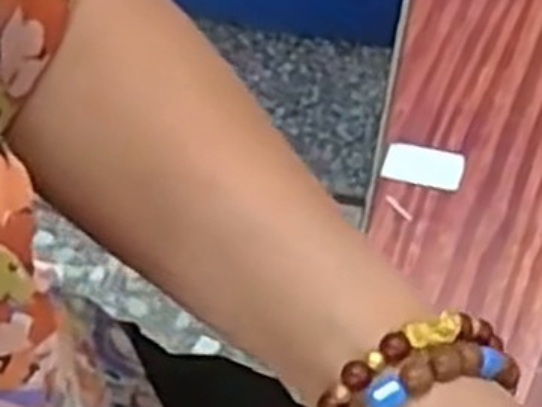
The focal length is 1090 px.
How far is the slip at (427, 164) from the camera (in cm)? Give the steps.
Edge pixels: (383, 158), (463, 175)
Actual size ≈ 3.4 cm
Apparent size = √((463 − 383)² + (175 − 158)²) = 82 px
Depth = focal length × actual size ÷ apparent size = 1090 × 3.4 ÷ 82 = 45.2 cm
